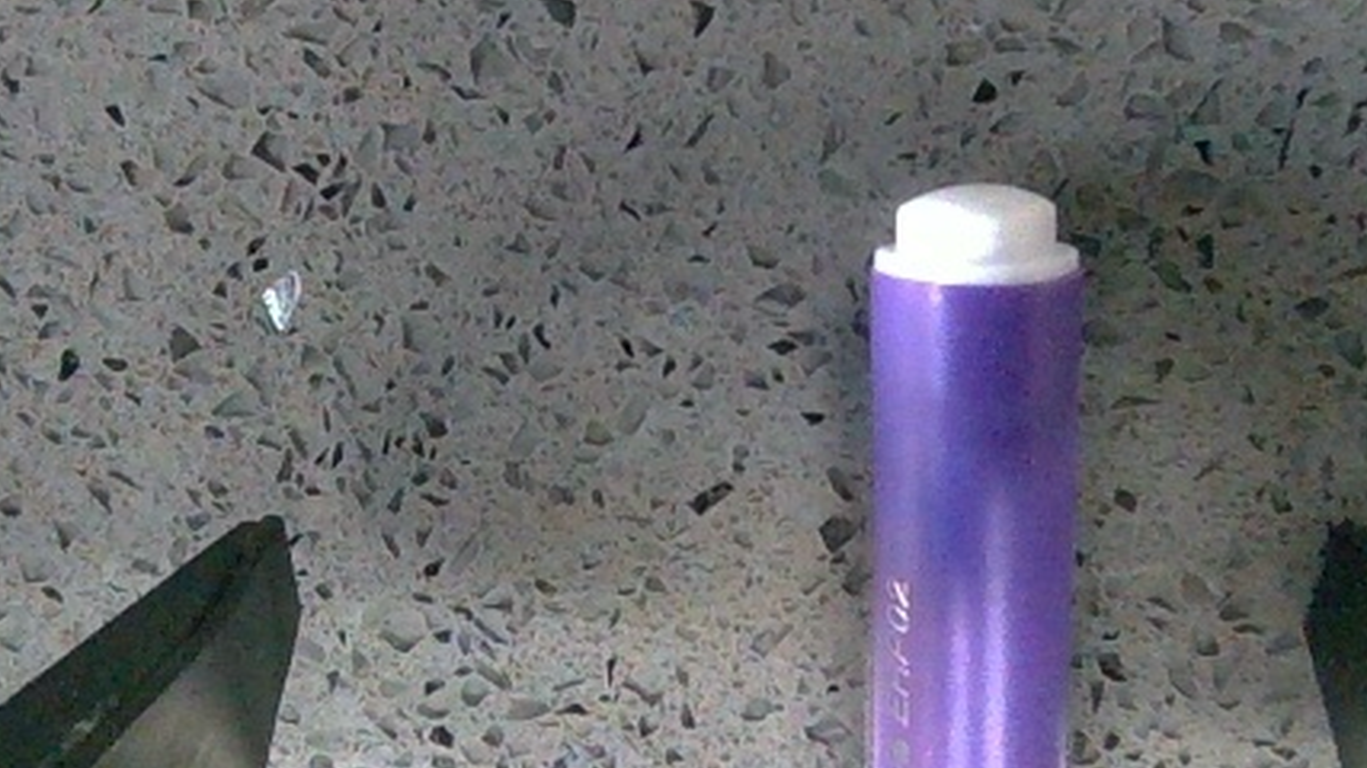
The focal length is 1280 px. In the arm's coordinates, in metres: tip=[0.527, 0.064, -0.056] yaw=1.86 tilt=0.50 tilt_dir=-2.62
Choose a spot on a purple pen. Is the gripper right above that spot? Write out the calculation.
Purple pen: at (978, 283)
Where the gripper would land: (788, 556)
Offset right in the picture ~ 0.013 m
Offset up in the picture ~ 0.023 m
Picture right, in the arm's axes = (cos(yaw), sin(yaw)) = (cos(1.86), sin(1.86)) = (-0.285, 0.958)
Picture up, in the arm's axes = (-sin(yaw), cos(yaw)) = (-0.958, -0.285)
Move = offset right * picture right + offset up * picture up = 0.013 * (-0.285, 0.958) + 0.023 * (-0.958, -0.285) = (-0.026, 0.006) m
Target = tip + move = (0.527, 0.064) + (-0.026, 0.006) = (0.501, 0.070) m
Distance to move = sqrt((-0.026)**2 + 0.006**2) = 0.027 m
Lined up (within 0.02 m)? 0.027 >= 0.02, so no
